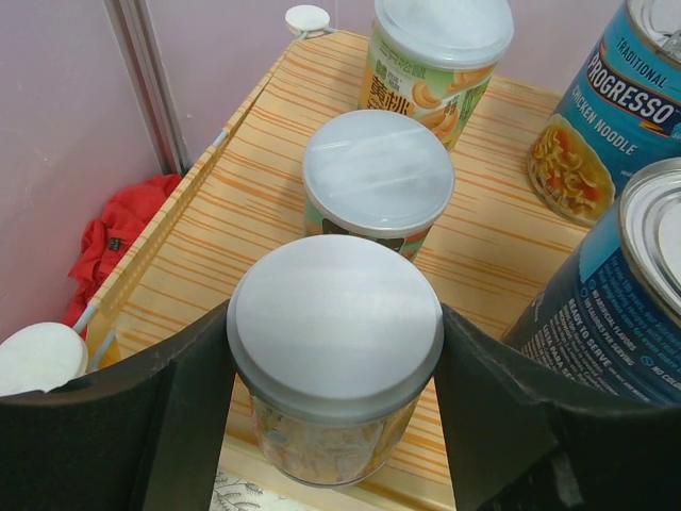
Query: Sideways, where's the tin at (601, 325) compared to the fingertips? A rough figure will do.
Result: Right: 8 centimetres
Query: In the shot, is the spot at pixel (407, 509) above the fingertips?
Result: No
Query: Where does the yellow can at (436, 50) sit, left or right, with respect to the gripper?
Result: Right
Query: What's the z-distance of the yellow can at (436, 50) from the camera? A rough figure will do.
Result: 21 centimetres
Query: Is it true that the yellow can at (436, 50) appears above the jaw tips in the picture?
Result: Yes
